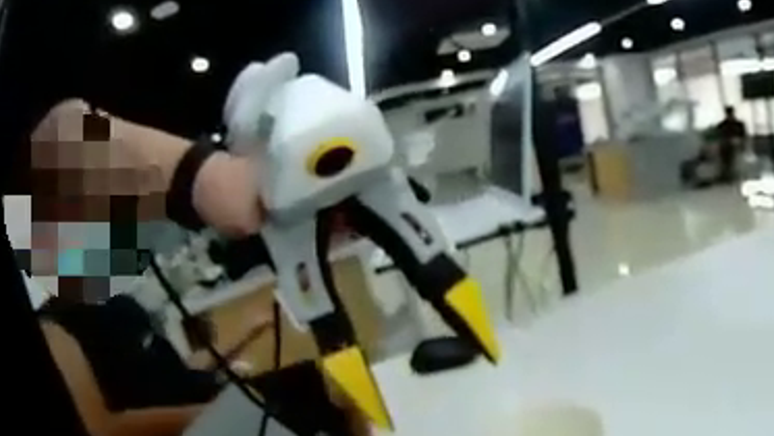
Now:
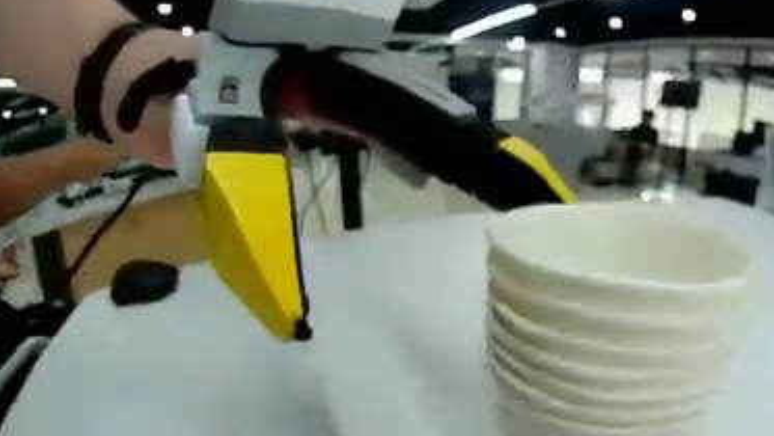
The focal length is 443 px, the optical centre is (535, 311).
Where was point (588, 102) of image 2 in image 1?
[672, 109]
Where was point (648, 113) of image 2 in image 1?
[730, 108]
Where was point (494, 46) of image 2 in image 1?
[567, 68]
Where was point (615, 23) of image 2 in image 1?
[677, 25]
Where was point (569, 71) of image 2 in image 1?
[644, 78]
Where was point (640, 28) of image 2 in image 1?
[701, 24]
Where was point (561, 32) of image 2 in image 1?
[627, 42]
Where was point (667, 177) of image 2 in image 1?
[763, 166]
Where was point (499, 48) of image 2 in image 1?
[572, 69]
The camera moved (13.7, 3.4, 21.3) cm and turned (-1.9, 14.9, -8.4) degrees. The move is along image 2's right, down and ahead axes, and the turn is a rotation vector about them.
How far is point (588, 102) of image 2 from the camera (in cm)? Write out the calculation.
Match in image 1: (672, 109)
Lens distortion: too large to triangulate
Depth by eye ≈ 516.4 cm
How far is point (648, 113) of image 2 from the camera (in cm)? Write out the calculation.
Match in image 1: (730, 108)
Lens distortion: too large to triangulate
Depth by eye ≈ 515.7 cm
